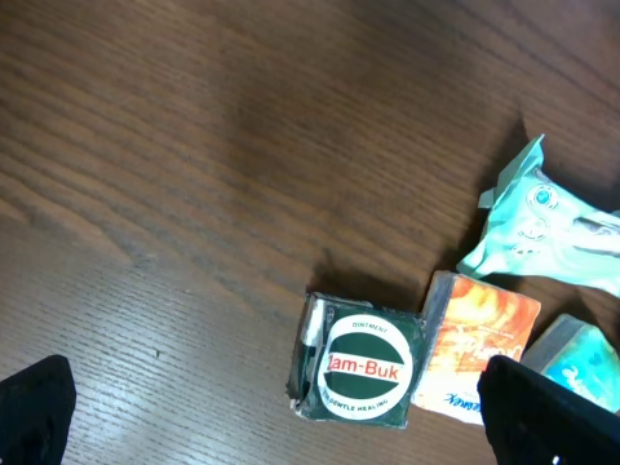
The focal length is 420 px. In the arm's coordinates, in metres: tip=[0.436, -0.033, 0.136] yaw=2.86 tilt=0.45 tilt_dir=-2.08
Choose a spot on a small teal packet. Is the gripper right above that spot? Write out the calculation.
Small teal packet: at (587, 361)
Where the gripper would land: (243, 287)
Error right in the image ≈ 0.180 m
Error up in the image ≈ -0.034 m
Image right, in the arm's axes = (cos(yaw), sin(yaw)) = (cos(2.86), sin(2.86)) = (-0.961, 0.278)
Image up, in the arm's axes = (-sin(yaw), cos(yaw)) = (-0.278, -0.961)
Move = error right × image right + error up × image up = 0.180 × (-0.961, 0.278) + (-0.034) × (-0.278, -0.961) = (-0.164, 0.083) m
New position = tip + move = (0.436, -0.033) + (-0.164, 0.083) = (0.272, 0.050) m
Length of the move = √((-0.164)² + 0.083²) = 0.184 m
Lined up (within 0.02 m)? 0.184 ≥ 0.02, so no
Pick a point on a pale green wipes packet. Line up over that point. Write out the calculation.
Pale green wipes packet: at (568, 233)
Where the gripper would land: (243, 287)
Error right in the image ≈ 0.162 m
Error up in the image ≈ 0.033 m
Image right, in the arm's axes = (cos(yaw), sin(yaw)) = (cos(2.86), sin(2.86)) = (-0.961, 0.278)
Image up, in the arm's axes = (-sin(yaw), cos(yaw)) = (-0.278, -0.961)
Move = error right × image right + error up × image up = 0.162 × (-0.961, 0.278) + 0.033 × (-0.278, -0.961) = (-0.165, 0.013) m
New position = tip + move = (0.436, -0.033) + (-0.165, 0.013) = (0.271, -0.020) m
Length of the move = √((-0.165)² + 0.013²) = 0.166 m
Lined up already (within 0.02 m)? 0.166 ≥ 0.02, so no
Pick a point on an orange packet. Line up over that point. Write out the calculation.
Orange packet: at (483, 342)
Where the gripper would land: (243, 287)
Error right in the image ≈ 0.125 m
Error up in the image ≈ -0.025 m
Image right, in the arm's axes = (cos(yaw), sin(yaw)) = (cos(2.86), sin(2.86)) = (-0.961, 0.278)
Image up, in the arm's axes = (-sin(yaw), cos(yaw)) = (-0.278, -0.961)
Move = error right × image right + error up × image up = 0.125 × (-0.961, 0.278) + (-0.025) × (-0.278, -0.961) = (-0.113, 0.059) m
New position = tip + move = (0.436, -0.033) + (-0.113, 0.059) = (0.323, 0.026) m
Length of the move = √((-0.113)² + 0.059²) = 0.127 m
Lined up already (within 0.02 m)? 0.127 ≥ 0.02, so no
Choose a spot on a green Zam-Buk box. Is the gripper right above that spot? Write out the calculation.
Green Zam-Buk box: at (364, 368)
Where the gripper would land: (243, 287)
Error right in the image ≈ 0.061 m
Error up in the image ≈ -0.038 m
Image right, in the arm's axes = (cos(yaw), sin(yaw)) = (cos(2.86), sin(2.86)) = (-0.961, 0.278)
Image up, in the arm's axes = (-sin(yaw), cos(yaw)) = (-0.278, -0.961)
Move = error right × image right + error up × image up = 0.061 × (-0.961, 0.278) + (-0.038) × (-0.278, -0.961) = (-0.048, 0.053) m
New position = tip + move = (0.436, -0.033) + (-0.048, 0.053) = (0.388, 0.020) m
Length of the move = √((-0.048)² + 0.053²) = 0.072 m
Lined up (within 0.02 m)? 0.072 ≥ 0.02, so no
